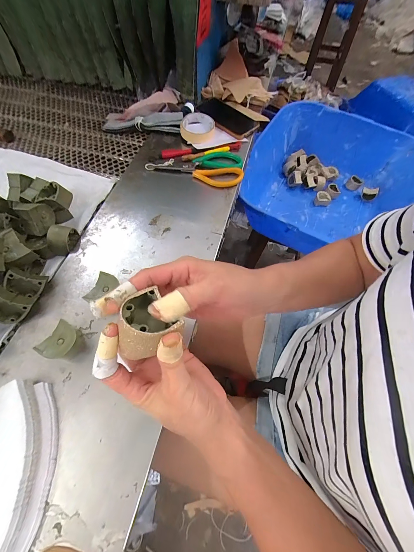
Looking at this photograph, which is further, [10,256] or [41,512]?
[10,256]

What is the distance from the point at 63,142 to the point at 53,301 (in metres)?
0.42

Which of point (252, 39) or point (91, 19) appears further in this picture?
point (252, 39)

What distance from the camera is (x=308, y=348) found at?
322 millimetres

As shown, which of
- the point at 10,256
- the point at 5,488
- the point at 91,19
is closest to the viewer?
the point at 5,488

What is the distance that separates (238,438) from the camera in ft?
0.66

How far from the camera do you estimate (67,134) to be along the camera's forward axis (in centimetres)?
56.6

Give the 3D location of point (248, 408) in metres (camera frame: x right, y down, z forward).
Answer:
(0.073, 0.234, 0.403)

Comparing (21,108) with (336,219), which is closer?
(21,108)

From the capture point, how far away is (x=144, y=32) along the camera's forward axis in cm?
48.0

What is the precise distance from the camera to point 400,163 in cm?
77.8

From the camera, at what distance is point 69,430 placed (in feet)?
0.86

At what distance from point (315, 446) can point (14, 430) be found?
1.060 ft

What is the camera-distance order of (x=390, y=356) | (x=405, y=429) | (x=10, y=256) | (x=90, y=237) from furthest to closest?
(x=90, y=237) > (x=10, y=256) > (x=390, y=356) > (x=405, y=429)

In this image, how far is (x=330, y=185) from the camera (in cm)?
82.1

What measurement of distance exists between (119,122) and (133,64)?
0.13 metres

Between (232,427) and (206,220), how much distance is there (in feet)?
1.06

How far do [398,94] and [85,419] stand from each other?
6.805ft

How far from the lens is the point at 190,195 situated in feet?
1.49

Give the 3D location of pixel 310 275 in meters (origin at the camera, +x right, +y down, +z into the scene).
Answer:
(0.122, -0.001, 0.270)

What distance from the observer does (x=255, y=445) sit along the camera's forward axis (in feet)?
0.68

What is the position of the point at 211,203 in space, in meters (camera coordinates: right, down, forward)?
(0.009, -0.141, 0.443)

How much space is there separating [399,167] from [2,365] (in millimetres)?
1156
